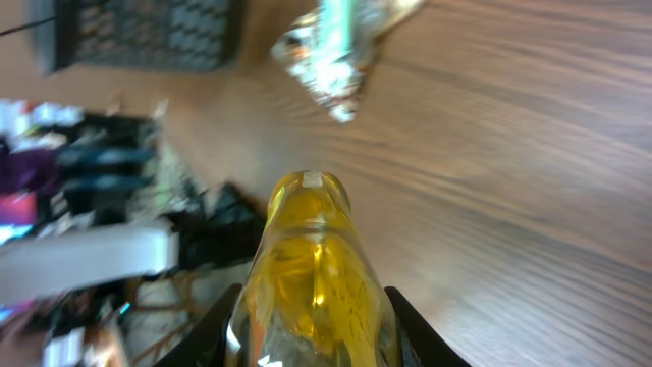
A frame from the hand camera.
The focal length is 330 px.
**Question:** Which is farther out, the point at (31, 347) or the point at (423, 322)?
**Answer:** point at (31, 347)

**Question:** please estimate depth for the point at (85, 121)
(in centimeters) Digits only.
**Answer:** 327.5

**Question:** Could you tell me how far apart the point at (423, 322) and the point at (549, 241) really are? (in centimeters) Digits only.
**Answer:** 26.3

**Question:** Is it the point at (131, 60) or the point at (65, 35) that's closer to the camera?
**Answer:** point at (65, 35)

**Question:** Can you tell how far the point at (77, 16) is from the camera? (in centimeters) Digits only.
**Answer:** 42.0

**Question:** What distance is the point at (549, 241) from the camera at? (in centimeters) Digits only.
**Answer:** 27.3

